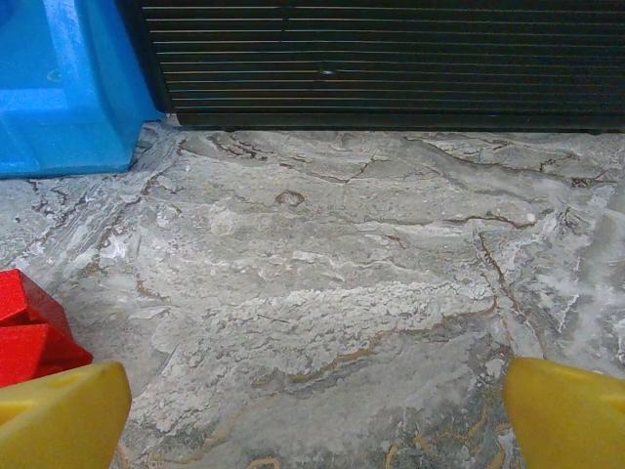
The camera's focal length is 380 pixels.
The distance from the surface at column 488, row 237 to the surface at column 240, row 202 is 125 mm.
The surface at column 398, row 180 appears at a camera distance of 207 mm.
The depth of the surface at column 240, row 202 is 196 mm.
